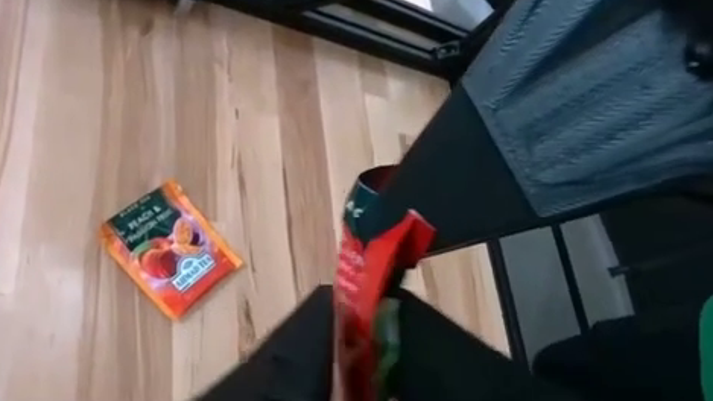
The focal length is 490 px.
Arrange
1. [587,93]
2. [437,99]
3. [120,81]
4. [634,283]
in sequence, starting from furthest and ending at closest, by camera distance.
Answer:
[634,283], [437,99], [120,81], [587,93]

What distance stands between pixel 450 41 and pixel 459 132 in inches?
20.32

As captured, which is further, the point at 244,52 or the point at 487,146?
the point at 244,52

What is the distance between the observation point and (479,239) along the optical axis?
3.49 inches

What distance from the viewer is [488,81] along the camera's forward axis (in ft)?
0.282

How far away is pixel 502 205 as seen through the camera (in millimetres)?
85

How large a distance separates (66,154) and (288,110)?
0.182 metres

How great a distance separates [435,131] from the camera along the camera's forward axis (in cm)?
9.1

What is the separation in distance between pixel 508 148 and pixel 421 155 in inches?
0.62

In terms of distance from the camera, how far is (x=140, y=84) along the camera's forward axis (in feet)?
1.169

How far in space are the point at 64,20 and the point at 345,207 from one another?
1.116 feet

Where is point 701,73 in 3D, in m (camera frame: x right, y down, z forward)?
(0.048, -0.018, 0.072)

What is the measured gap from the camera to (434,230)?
92 millimetres

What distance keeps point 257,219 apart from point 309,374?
310mm

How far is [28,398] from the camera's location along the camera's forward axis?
0.797 ft

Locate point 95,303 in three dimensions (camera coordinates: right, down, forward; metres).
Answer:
(-0.156, 0.061, 0.280)

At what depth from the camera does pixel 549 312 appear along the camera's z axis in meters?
1.843

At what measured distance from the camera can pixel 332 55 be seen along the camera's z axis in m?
0.488

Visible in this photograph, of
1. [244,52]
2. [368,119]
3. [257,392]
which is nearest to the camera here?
[257,392]

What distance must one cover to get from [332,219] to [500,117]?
326 mm

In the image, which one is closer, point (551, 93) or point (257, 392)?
point (257, 392)

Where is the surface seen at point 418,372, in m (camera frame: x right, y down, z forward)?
(0.010, 0.029, 0.081)

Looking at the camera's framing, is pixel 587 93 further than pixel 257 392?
Yes
